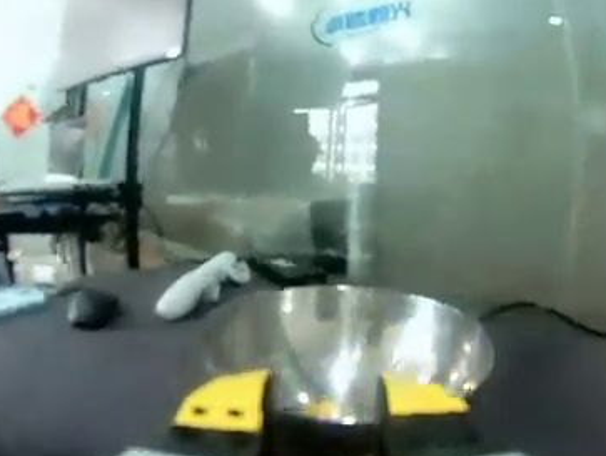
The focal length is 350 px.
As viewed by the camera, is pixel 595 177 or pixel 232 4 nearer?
pixel 595 177

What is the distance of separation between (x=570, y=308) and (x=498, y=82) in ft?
1.308

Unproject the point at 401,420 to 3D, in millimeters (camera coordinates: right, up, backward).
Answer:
(26, -52, -82)

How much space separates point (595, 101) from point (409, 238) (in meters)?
0.425

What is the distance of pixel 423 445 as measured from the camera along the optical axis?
6.9 cm

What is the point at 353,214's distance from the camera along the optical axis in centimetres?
72.4

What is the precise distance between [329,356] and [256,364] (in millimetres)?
64

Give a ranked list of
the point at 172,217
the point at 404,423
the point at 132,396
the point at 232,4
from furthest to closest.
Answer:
1. the point at 172,217
2. the point at 232,4
3. the point at 132,396
4. the point at 404,423

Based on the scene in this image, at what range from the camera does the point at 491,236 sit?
1.755 feet

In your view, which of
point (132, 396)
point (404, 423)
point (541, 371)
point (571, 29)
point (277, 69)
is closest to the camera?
point (404, 423)

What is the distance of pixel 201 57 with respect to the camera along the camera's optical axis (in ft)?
3.212

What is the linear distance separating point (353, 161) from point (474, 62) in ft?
1.025

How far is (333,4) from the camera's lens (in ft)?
2.194

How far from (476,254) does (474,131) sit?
0.215m

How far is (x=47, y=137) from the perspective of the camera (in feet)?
9.525

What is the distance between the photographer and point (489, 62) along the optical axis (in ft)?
1.605

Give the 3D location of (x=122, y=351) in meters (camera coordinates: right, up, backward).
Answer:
(-0.205, -0.140, -0.342)

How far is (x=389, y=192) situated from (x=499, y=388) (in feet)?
1.451

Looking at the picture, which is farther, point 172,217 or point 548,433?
point 172,217

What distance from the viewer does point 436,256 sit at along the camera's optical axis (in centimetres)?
61.2

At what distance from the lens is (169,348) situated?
14.45 inches

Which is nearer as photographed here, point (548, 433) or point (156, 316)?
point (548, 433)

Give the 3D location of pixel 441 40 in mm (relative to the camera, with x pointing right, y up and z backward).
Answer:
(249, 341, -538)
